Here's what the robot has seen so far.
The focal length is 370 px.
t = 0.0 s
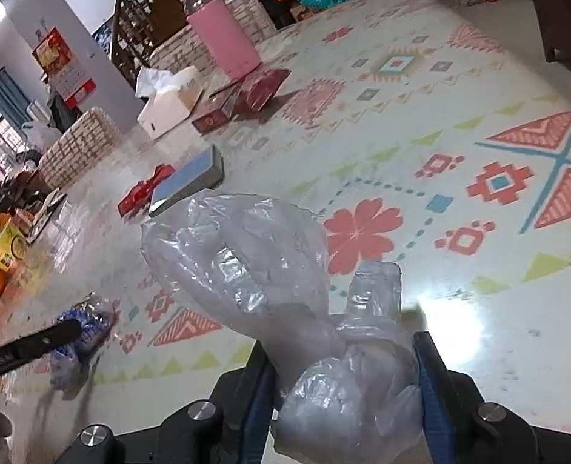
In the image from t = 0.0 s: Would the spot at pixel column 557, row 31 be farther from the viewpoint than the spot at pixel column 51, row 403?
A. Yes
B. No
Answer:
A.
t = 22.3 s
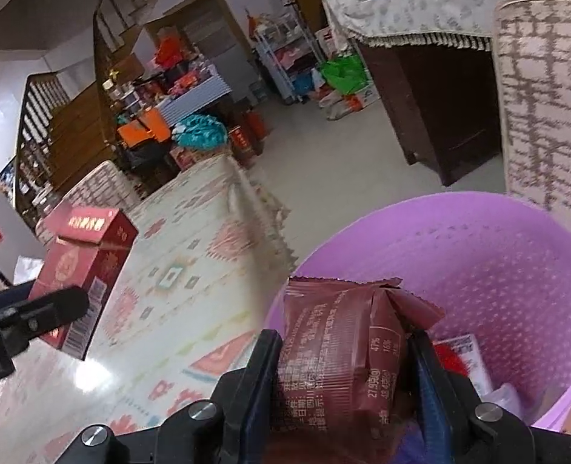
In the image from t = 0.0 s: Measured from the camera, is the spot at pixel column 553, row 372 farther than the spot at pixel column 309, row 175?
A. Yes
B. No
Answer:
B.
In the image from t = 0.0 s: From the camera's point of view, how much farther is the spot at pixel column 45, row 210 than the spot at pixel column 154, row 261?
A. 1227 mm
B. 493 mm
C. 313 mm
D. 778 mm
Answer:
D.
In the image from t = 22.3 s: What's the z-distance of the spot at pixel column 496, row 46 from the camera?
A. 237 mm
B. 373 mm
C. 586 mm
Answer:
B.
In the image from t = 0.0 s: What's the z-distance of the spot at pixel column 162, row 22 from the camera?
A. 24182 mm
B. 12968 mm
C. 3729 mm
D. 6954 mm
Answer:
C.
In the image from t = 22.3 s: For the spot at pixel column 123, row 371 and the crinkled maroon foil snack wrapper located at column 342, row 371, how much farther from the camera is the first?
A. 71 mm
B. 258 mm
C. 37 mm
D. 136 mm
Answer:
B.
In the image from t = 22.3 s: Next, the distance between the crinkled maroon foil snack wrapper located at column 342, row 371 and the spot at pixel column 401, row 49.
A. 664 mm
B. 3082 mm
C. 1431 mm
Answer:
C.
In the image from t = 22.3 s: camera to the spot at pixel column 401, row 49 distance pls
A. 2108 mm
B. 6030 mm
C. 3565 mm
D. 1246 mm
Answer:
D.
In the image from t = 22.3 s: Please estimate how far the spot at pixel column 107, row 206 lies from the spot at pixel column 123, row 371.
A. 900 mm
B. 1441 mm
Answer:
A.
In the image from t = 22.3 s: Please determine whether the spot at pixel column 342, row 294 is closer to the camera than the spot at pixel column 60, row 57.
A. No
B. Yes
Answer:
B.
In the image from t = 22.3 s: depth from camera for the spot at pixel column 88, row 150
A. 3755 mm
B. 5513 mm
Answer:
A.
